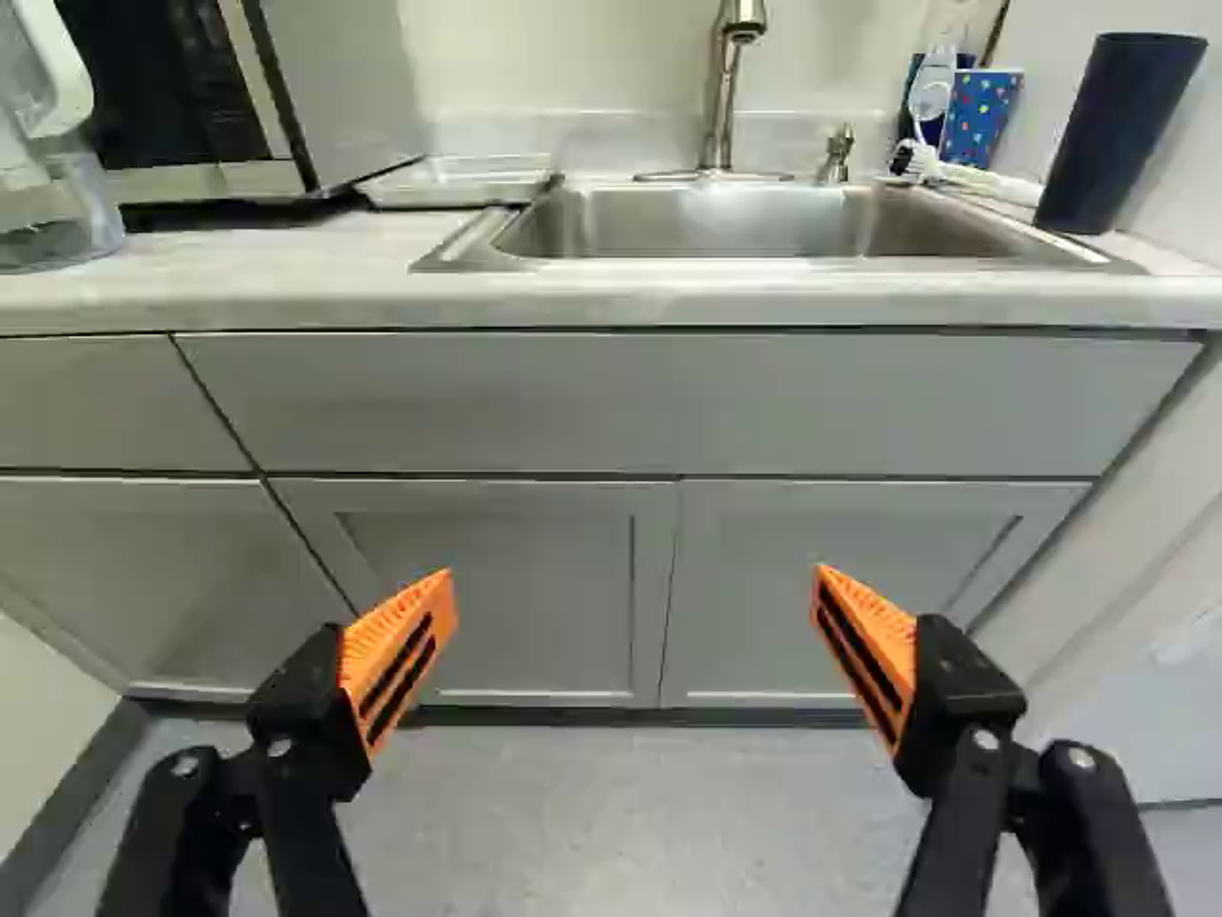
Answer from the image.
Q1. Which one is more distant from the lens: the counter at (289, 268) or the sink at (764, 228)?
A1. My answer is the sink.

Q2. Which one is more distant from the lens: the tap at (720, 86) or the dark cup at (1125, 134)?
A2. My answer is the tap.

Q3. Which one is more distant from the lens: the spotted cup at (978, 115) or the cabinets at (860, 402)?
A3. My answer is the spotted cup.

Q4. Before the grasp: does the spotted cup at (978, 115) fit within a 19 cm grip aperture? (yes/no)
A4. Yes.

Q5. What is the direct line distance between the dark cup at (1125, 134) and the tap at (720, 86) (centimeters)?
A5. It comes to 47.5 cm.

